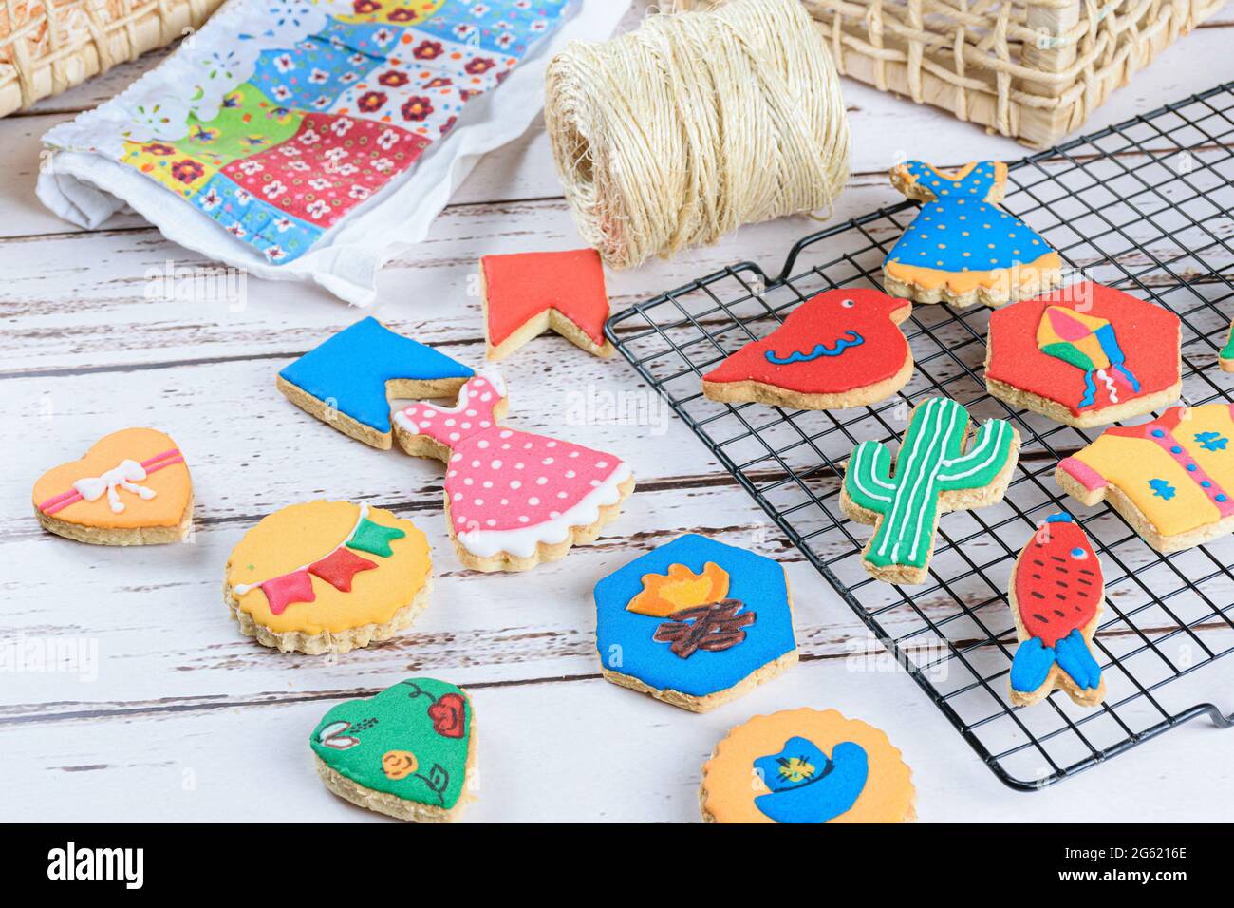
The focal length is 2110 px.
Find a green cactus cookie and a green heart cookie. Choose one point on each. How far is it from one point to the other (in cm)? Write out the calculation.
Green cactus cookie: pixel (925, 484), depth ≈ 69.6 cm
Green heart cookie: pixel (399, 747), depth ≈ 65.2 cm
Offset across the image ≈ 18.7 cm
Depth offset = 69.6 - 65.2 = 4.4 cm
Straight-line distance = √(offset across the image² + depth offset²) = √(18.7² + 4.4²) = 19.2 cm
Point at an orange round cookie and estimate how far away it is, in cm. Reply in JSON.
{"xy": [807, 772], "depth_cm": 64.8}
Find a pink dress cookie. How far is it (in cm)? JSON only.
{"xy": [511, 480], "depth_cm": 72.9}
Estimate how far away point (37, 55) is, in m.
0.89
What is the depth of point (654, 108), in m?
0.78
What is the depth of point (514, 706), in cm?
68.2
